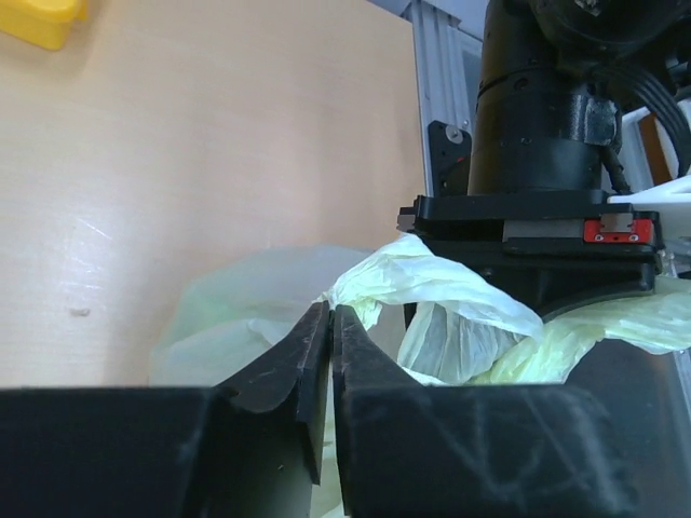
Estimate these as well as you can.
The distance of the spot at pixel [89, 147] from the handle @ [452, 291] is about 32.7 centimetres.
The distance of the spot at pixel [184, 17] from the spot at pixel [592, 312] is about 45.2 centimetres.
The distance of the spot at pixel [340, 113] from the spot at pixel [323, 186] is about 10.3 centimetres.
